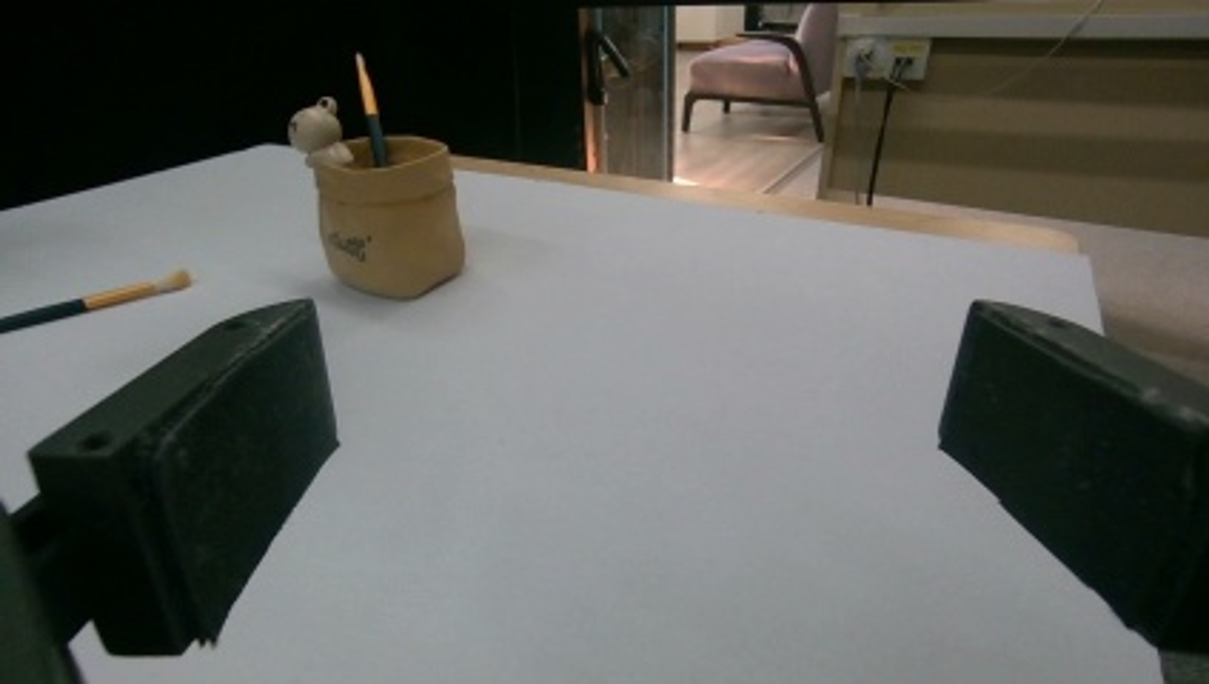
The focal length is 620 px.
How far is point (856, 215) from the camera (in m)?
0.496
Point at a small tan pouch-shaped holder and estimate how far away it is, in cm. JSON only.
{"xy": [389, 206], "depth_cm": 32.7}
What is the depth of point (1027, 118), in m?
1.284
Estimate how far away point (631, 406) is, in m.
0.261
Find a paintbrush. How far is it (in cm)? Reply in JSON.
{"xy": [118, 294], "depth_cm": 36.9}
